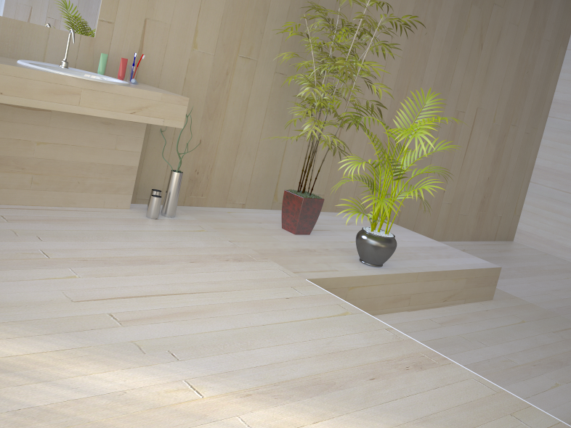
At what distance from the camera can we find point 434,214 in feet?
21.2

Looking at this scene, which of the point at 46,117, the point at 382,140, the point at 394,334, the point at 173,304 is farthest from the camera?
the point at 382,140

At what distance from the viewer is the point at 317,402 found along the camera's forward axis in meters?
2.15

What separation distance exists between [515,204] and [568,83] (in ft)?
5.02

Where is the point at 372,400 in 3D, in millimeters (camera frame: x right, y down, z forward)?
(297, 635, 2241)

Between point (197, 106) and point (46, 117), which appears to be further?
point (197, 106)

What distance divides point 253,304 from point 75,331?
2.80 feet

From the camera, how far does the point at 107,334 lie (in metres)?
2.29

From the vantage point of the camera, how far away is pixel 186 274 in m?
3.08

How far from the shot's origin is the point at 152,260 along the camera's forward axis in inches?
124

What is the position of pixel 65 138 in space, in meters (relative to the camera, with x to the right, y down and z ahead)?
(-1.23, -0.42, 3.62)

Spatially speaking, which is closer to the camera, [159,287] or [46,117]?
[159,287]

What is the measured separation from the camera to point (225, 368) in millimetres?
2230

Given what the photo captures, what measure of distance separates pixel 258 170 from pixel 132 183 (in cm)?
110

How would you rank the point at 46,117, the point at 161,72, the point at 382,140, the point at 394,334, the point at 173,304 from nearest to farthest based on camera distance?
the point at 173,304
the point at 394,334
the point at 46,117
the point at 161,72
the point at 382,140

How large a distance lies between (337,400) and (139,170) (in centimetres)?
241

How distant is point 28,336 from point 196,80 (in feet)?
7.97

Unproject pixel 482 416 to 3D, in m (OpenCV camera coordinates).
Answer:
(0.70, 0.71, 2.31)

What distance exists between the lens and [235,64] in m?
4.36

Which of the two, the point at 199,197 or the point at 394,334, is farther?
the point at 199,197

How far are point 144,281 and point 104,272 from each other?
0.18 meters

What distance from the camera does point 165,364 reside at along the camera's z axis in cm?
217

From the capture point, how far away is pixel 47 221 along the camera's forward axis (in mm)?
3400
